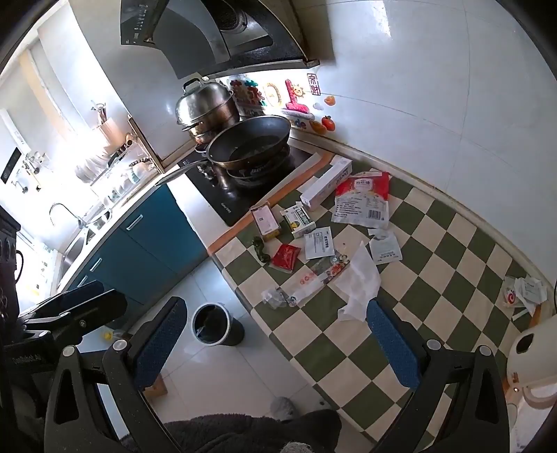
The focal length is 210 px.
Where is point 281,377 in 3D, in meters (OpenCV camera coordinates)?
(0.017, 0.774, 0.998)

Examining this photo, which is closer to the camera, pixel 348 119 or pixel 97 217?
pixel 348 119

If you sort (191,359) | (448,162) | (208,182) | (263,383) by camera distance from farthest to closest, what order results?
1. (191,359)
2. (263,383)
3. (208,182)
4. (448,162)

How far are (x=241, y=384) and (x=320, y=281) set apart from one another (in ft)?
3.252

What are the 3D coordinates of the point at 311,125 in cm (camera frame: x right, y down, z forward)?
(12.4, -41.5, 72.3)

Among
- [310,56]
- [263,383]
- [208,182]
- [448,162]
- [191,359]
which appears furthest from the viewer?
[191,359]

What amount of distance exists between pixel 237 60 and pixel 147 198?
2.848ft

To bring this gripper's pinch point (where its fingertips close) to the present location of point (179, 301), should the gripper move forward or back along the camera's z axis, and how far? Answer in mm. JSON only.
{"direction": "back", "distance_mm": 28}

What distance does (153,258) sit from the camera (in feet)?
4.186

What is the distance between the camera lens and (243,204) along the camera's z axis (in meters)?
0.689

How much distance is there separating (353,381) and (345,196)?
1.477 ft

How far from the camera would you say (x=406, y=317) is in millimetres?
355

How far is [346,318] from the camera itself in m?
0.397

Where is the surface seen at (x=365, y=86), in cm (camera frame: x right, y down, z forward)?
(22.5, -38.7, 42.2)

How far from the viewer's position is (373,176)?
1.858 ft

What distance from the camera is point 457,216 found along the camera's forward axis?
1.371 ft

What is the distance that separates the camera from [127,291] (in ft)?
4.085

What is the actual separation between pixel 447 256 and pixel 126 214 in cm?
141.5

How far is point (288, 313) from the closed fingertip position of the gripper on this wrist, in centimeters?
34.2

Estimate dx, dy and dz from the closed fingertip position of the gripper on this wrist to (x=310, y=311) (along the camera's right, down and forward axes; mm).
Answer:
(68, 122, 305)

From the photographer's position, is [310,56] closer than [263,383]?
Yes

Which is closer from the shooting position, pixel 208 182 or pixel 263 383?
pixel 208 182

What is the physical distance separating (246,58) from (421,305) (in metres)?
0.882

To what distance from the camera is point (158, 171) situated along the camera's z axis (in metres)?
1.058

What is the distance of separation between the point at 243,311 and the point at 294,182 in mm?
942

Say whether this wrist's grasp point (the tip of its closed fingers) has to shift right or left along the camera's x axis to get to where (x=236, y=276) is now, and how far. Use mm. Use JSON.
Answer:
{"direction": "left", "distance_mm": 107}

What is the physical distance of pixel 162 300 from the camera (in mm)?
1512
